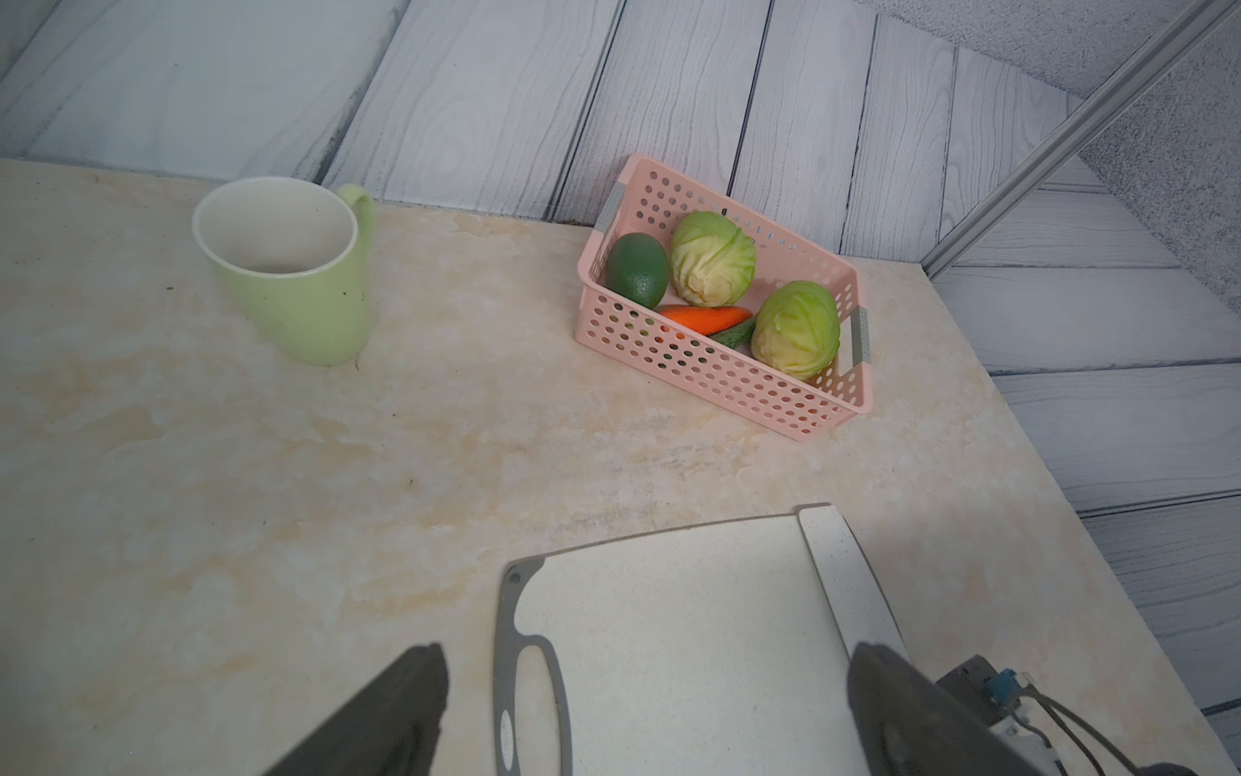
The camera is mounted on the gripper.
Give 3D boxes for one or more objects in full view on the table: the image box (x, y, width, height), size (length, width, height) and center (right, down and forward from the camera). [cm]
light green mug: [192, 177, 183, 189], [8.9, 8.0, 9.9], [-21.6, -6.8, 31.1] cm

